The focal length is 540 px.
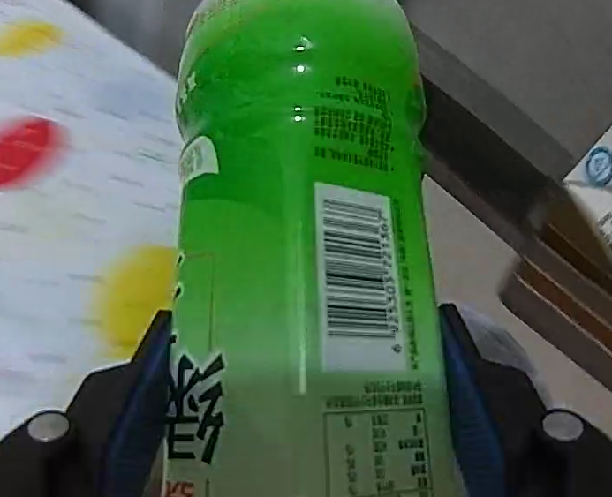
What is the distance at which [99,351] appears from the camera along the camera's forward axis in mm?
186

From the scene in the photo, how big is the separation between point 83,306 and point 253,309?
0.390 feet

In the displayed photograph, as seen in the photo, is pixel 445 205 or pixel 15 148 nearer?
pixel 15 148

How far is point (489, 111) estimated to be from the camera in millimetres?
943

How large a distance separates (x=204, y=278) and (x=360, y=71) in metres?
0.057

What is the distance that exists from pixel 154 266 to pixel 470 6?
2.787 ft

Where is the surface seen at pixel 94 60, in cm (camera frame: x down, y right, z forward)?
(-10.3, -11.9, 27.6)

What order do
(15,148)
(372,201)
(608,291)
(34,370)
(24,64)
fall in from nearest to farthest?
(372,201), (34,370), (15,148), (24,64), (608,291)

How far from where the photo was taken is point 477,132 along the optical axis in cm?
98.5

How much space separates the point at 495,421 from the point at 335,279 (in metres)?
0.039

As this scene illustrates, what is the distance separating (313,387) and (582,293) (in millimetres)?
1010

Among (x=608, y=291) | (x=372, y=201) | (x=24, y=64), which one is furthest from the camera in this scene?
(x=608, y=291)

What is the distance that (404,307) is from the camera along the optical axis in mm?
103

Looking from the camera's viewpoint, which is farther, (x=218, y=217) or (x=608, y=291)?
(x=608, y=291)

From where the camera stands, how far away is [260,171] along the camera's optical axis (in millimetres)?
110

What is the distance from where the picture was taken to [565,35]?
77.5 centimetres

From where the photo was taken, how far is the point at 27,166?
223mm

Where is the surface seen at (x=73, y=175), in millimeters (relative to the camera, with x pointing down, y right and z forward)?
(-31, -104, 226)

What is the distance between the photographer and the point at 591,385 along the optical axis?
2.758ft

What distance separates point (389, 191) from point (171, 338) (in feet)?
0.179

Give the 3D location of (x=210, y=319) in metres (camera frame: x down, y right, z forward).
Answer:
(0.014, -0.018, 0.103)

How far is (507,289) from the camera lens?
917 mm
